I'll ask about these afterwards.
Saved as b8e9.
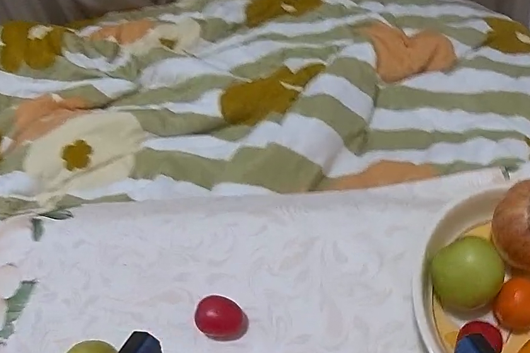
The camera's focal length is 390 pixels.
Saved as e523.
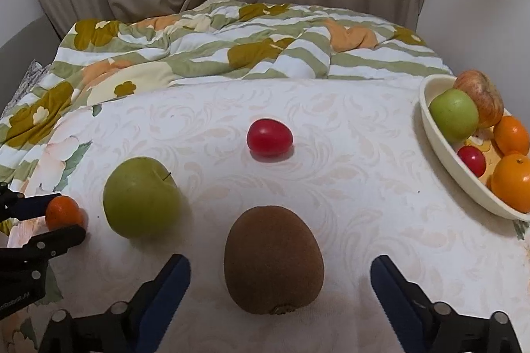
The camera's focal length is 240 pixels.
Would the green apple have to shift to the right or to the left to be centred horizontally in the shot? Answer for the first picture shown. Left
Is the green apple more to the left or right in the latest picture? Left
